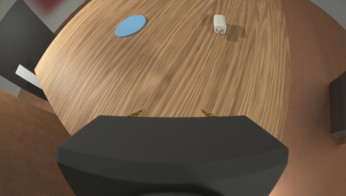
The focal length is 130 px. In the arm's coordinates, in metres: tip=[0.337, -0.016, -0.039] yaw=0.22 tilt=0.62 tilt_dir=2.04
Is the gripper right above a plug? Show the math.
Plug: pixel (219, 24)
Spot straight below the gripper: (178, 121)
Gap right in the image ≈ 0.094 m
Gap up in the image ≈ 0.186 m
Image right, in the arm's axes = (cos(yaw), sin(yaw)) = (cos(0.22), sin(0.22)) = (0.976, 0.218)
Image up, in the arm's axes = (-sin(yaw), cos(yaw)) = (-0.218, 0.976)
Move = gap right × image right + gap up × image up = 0.094 × (0.976, 0.218) + 0.186 × (-0.218, 0.976) = (0.051, 0.202) m
Goal = tip + move = (0.337, -0.016) + (0.051, 0.202) = (0.388, 0.186) m
Distance to move = √(0.051² + 0.202²) = 0.208 m
Lined up (within 0.02 m)? 0.208 ≥ 0.02, so no
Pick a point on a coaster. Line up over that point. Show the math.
Coaster: pixel (130, 26)
Spot straight below the gripper: (178, 121)
Gap right in the image ≈ -0.125 m
Gap up in the image ≈ 0.255 m
Image right, in the arm's axes = (cos(yaw), sin(yaw)) = (cos(0.22), sin(0.22)) = (0.976, 0.218)
Image up, in the arm's axes = (-sin(yaw), cos(yaw)) = (-0.218, 0.976)
Move = gap right × image right + gap up × image up = -0.125 × (0.976, 0.218) + 0.255 × (-0.218, 0.976) = (-0.178, 0.222) m
Goal = tip + move = (0.337, -0.016) + (-0.178, 0.222) = (0.159, 0.206) m
Distance to move = √((-0.178)² + 0.222²) = 0.285 m
Lined up to begin with (within 0.02 m)? 0.285 ≥ 0.02, so no
